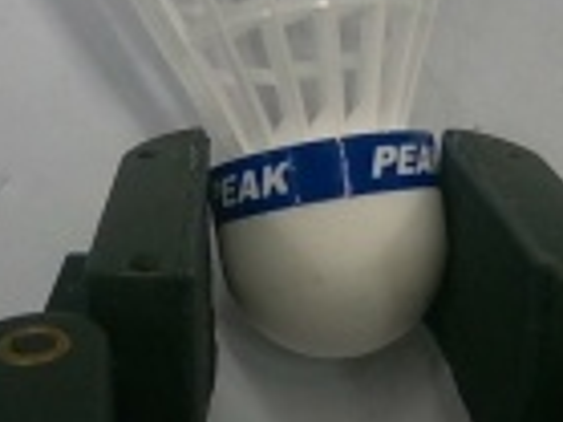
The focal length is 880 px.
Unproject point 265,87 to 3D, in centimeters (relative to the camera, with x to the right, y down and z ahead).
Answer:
(-0.2, -1.4, 9.9)

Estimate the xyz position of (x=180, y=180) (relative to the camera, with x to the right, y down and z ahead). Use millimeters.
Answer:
(-11, -3, 92)

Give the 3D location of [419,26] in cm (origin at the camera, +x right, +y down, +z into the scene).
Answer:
(1.6, -2.1, 10.1)

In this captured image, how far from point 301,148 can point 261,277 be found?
0.57 inches

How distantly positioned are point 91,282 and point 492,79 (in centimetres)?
7.1

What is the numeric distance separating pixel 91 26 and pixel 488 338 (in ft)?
0.248

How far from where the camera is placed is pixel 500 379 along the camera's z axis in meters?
0.082

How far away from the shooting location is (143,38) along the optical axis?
0.419 feet

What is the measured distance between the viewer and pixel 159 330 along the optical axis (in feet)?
0.246

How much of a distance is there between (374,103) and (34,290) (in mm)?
51

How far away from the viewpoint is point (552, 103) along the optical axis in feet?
0.401

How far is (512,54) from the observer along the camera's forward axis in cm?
12.5

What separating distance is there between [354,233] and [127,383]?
2.9 cm

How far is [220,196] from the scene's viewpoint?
0.097m

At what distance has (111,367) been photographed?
0.071 metres

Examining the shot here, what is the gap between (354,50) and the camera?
3.89 inches

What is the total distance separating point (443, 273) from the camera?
0.097m
